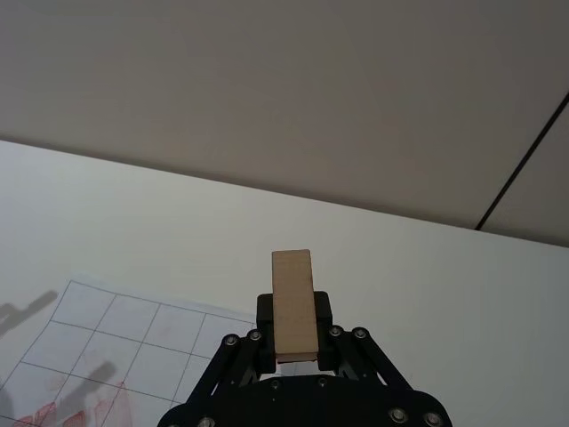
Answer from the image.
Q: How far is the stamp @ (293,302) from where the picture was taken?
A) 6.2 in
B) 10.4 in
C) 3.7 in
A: A) 6.2 in
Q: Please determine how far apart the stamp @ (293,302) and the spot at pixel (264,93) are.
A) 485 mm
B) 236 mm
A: B) 236 mm
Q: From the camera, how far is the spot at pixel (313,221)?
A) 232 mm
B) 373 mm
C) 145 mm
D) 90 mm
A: B) 373 mm
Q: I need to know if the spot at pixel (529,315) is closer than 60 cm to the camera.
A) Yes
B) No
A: A) Yes
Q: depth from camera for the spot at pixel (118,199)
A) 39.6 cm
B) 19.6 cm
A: A) 39.6 cm
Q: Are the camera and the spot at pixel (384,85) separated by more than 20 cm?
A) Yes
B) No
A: A) Yes
